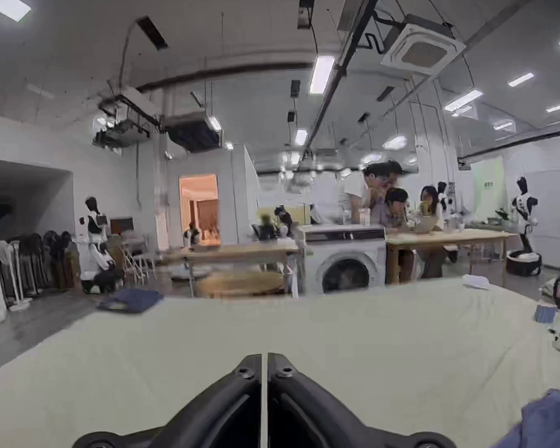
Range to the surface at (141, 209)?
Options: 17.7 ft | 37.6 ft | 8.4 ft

17.7 ft

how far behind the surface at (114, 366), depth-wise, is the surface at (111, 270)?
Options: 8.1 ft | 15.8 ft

8.1 ft

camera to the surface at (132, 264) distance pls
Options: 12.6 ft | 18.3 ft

12.6 ft

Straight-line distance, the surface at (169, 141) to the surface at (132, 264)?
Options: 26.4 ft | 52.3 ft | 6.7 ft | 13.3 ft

13.3 ft

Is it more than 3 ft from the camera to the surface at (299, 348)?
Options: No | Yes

No

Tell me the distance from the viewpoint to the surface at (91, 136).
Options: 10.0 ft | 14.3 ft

14.3 ft

